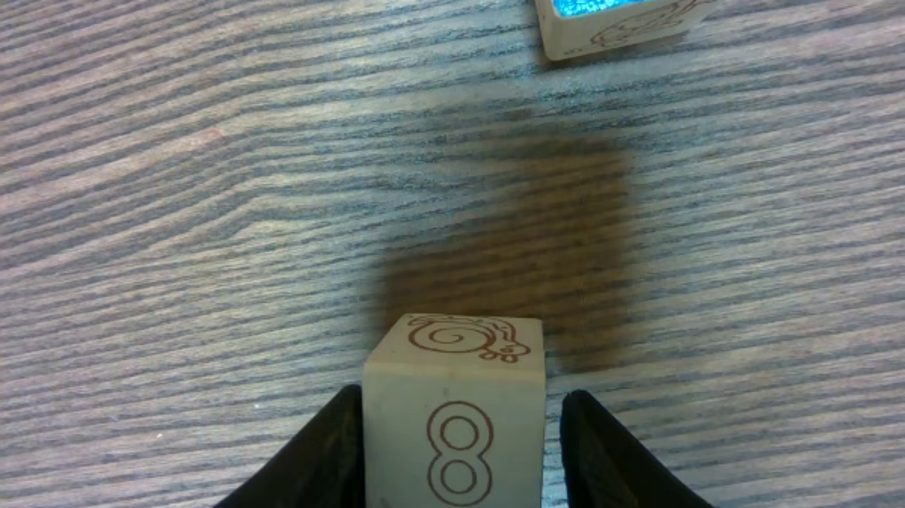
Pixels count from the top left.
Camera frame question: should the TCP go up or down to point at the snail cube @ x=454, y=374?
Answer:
up
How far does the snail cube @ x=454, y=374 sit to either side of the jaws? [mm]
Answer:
3 millimetres to the left
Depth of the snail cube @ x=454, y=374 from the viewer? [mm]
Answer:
about 75 millimetres
